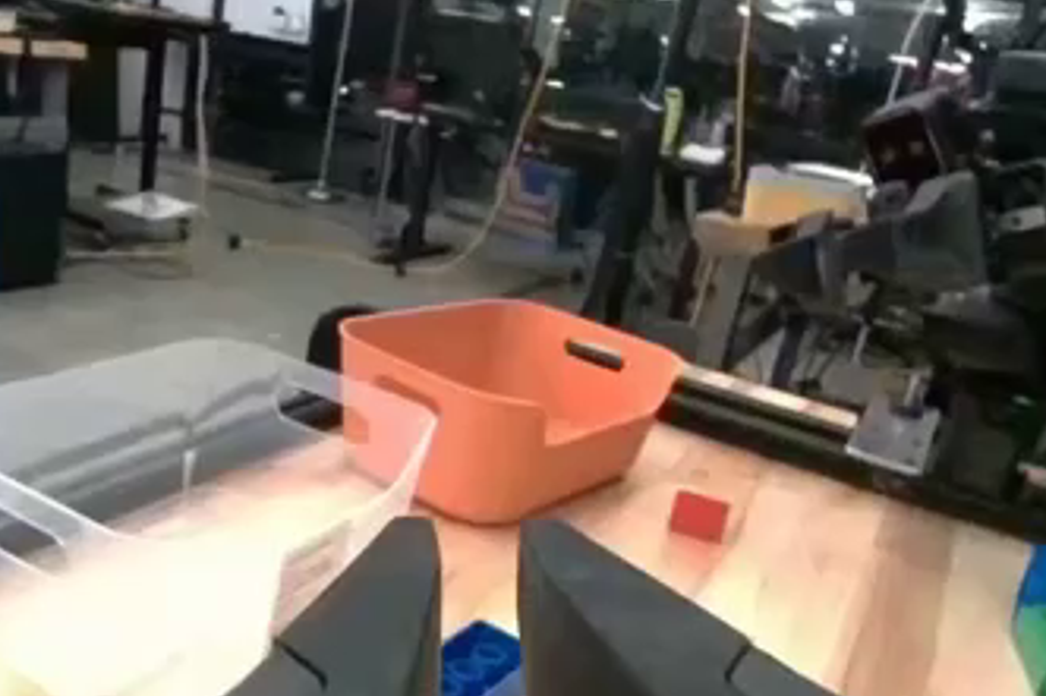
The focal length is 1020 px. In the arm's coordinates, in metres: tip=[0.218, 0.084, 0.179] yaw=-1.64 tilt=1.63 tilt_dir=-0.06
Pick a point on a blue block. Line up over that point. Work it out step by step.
Blue block: pixel (471, 681)
Going straight down, the gripper lands: below the image
Gap right in the image ≈ 0.048 m
Gap up in the image ≈ 0.231 m
Image right, in the arm's axes = (cos(yaw), sin(yaw)) = (cos(-1.64), sin(-1.64)) = (-0.069, -0.998)
Image up, in the arm's axes = (-sin(yaw), cos(yaw)) = (0.998, -0.069)
Move = gap right × image right + gap up × image up = 0.048 × (-0.069, -0.998) + 0.231 × (0.998, -0.069) = (0.227, -0.064) m
Target = tip + move = (0.218, 0.084) + (0.227, -0.064) = (0.445, 0.020) m
Length of the move = √(0.227² + (-0.064)²) = 0.236 m
Lined up before moving (within 0.02 m)? 0.236 ≥ 0.02, so no
